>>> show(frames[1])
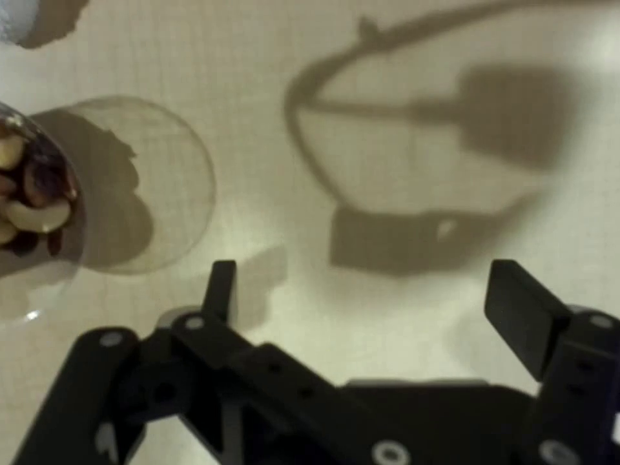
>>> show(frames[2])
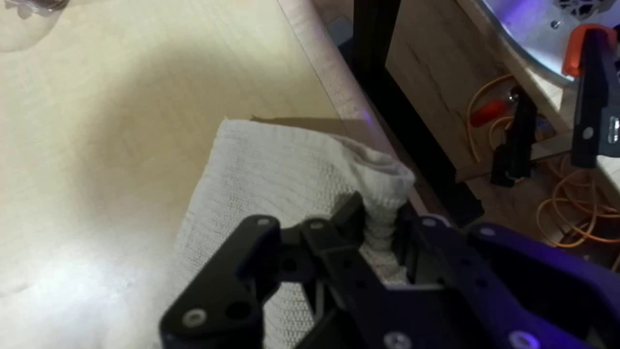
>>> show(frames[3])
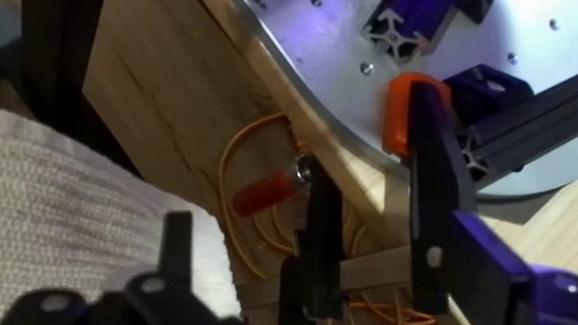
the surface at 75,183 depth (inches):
8
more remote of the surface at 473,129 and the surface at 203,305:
surface at 473,129
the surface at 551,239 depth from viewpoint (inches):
12
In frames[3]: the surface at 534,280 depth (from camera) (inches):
5
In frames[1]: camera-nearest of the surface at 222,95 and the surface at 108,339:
surface at 108,339
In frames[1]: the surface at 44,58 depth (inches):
8
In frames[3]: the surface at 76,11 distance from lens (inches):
25
